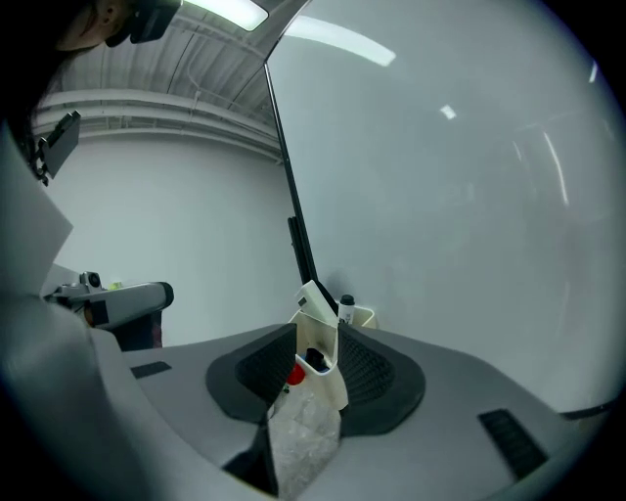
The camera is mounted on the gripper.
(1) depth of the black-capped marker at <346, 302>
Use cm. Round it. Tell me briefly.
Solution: Close to 20 cm.
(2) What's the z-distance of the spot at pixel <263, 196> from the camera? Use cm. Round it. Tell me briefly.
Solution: Approximately 190 cm.
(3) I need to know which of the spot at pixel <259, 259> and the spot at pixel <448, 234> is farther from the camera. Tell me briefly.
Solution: Probably the spot at pixel <259, 259>.
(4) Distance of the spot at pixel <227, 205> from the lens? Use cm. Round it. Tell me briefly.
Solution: I'd estimate 148 cm.
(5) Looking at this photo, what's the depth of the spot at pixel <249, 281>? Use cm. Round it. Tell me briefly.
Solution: 155 cm or so.
